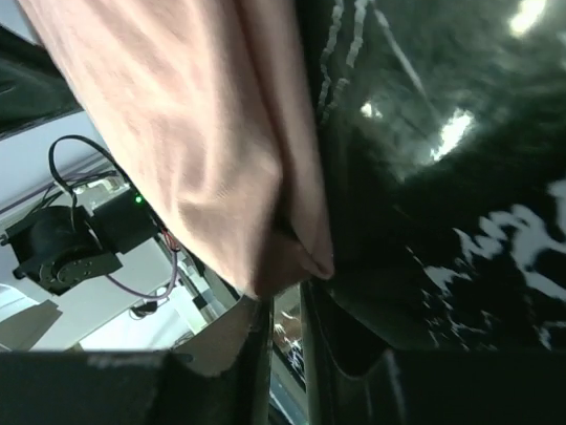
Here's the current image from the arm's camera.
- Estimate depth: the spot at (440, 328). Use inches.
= 3.5
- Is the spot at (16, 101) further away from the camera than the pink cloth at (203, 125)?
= yes
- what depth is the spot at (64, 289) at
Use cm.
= 44.6
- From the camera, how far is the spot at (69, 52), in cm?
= 13.2
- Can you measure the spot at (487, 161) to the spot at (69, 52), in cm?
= 13.1
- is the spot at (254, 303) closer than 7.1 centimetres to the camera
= no
